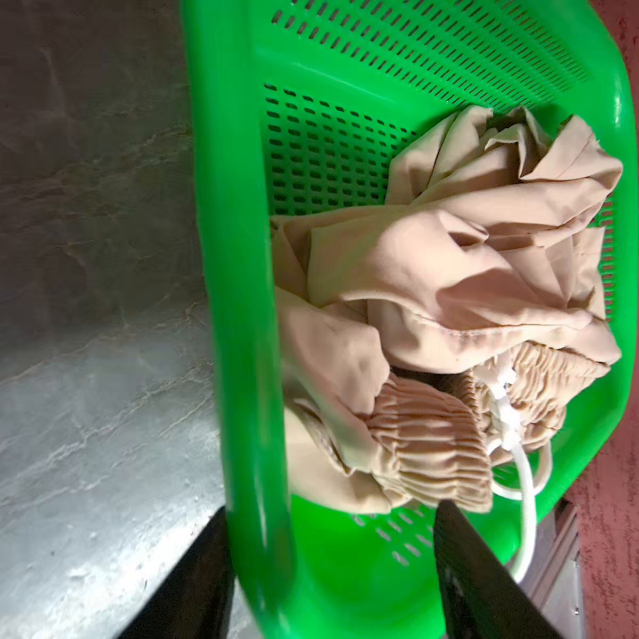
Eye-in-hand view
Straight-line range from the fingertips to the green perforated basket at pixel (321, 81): 0.208 metres.
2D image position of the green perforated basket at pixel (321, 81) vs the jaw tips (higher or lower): Higher.
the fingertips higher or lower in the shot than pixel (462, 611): Higher.
